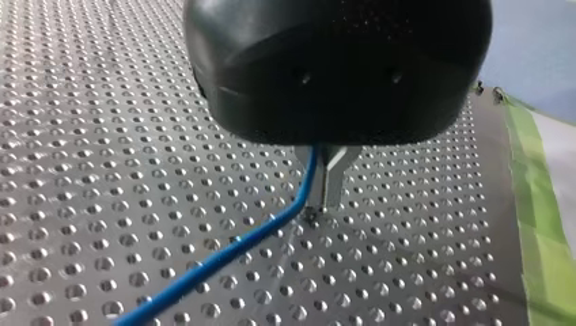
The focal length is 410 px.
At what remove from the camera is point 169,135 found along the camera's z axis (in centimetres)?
31.9

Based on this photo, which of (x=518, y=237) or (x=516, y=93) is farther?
(x=516, y=93)

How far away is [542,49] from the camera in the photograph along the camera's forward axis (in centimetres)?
77.2

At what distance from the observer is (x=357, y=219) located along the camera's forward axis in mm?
291

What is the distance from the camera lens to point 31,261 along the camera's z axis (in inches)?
7.93

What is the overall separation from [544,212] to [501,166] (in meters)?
0.071

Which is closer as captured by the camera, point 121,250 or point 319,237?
point 121,250

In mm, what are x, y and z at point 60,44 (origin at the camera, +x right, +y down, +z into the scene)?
(-225, -128, 401)

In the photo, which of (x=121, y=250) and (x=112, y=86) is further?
(x=112, y=86)

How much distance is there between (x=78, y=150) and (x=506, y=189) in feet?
1.168

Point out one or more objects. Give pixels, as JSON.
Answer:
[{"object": "blue cable", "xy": [224, 256]}]

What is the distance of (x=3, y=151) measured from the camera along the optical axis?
0.850 feet

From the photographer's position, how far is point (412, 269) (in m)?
0.263

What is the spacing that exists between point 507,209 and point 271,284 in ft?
0.764

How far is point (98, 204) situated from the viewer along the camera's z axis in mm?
242

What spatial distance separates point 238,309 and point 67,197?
124mm

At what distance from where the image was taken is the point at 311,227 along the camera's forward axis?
0.903 feet

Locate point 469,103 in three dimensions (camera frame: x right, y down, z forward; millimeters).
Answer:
(234, -96, 550)
